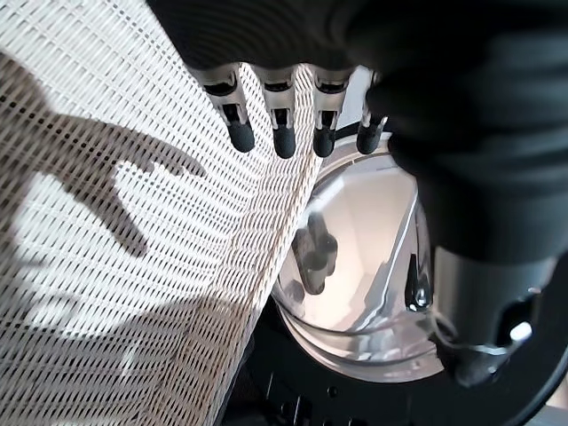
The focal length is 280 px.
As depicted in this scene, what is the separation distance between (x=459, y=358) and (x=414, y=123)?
0.222ft

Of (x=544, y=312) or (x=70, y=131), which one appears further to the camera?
(x=544, y=312)

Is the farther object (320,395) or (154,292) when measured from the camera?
(320,395)

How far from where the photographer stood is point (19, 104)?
172 millimetres

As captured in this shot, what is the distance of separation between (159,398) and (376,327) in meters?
0.229

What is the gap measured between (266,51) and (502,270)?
0.255 ft

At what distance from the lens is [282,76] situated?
10.8 centimetres

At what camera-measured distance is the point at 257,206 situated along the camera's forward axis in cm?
32.4

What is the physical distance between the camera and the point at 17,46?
16.7 centimetres

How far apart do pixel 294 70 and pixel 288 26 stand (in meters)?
0.049

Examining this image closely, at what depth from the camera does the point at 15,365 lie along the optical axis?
0.607ft

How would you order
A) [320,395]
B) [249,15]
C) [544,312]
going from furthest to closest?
[320,395]
[544,312]
[249,15]

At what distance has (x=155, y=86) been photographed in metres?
0.235

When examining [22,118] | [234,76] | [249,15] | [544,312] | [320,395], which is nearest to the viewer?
[249,15]

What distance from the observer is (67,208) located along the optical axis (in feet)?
0.649

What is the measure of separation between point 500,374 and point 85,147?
1.279ft

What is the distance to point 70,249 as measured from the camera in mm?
202

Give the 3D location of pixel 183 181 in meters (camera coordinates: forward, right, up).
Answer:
(0.264, -0.104, 0.046)

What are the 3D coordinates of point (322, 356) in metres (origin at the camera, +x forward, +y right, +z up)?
(0.322, 0.036, -0.149)

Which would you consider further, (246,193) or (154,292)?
(246,193)

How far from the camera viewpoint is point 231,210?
30.8cm

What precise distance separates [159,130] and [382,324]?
0.292 m

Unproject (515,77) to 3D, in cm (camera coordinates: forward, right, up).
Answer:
(4.4, 3.6, 2.4)
